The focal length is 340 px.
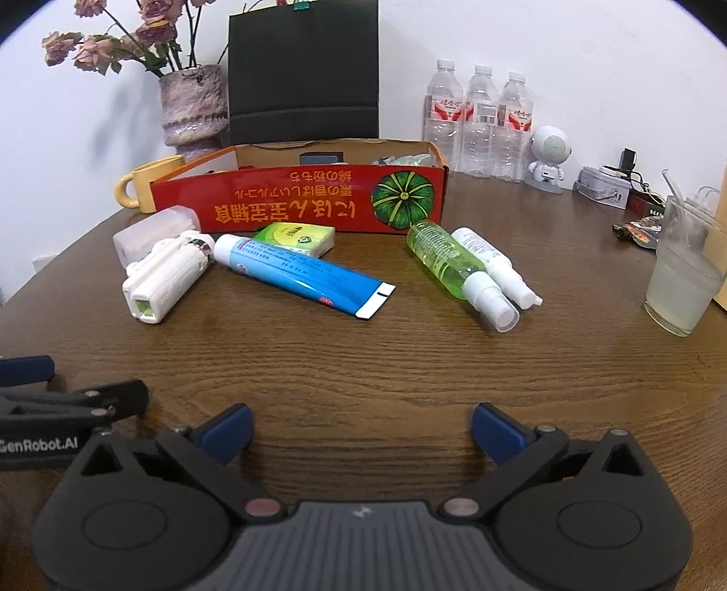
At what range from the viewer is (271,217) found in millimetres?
324

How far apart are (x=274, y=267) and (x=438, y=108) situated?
1.522ft

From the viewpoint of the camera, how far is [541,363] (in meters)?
0.185

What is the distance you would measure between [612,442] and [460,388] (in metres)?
0.103

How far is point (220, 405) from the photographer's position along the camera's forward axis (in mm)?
160

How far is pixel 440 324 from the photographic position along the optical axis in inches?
8.41

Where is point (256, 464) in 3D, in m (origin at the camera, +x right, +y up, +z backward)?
(-0.048, -0.060, -0.135)

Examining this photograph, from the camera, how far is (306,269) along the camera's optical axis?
0.768 feet

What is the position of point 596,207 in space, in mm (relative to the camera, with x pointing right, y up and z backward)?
(444, 234, -507)

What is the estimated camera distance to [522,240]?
0.331 m

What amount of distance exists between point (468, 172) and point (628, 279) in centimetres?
40.8

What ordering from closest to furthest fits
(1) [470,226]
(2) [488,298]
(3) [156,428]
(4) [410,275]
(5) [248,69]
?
(3) [156,428]
(2) [488,298]
(4) [410,275]
(1) [470,226]
(5) [248,69]

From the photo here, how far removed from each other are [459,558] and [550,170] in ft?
2.262

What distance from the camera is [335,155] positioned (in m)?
0.420

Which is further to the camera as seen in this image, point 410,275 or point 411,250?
point 411,250

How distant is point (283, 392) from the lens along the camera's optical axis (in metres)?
0.169

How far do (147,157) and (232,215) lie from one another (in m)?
0.532

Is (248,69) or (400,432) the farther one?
(248,69)

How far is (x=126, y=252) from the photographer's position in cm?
25.5

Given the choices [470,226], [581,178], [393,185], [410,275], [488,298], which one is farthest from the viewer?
[581,178]

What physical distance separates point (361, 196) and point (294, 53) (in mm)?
338

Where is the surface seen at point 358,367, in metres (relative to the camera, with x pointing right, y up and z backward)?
(-0.004, -0.021, -0.184)

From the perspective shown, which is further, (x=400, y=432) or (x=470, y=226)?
(x=470, y=226)
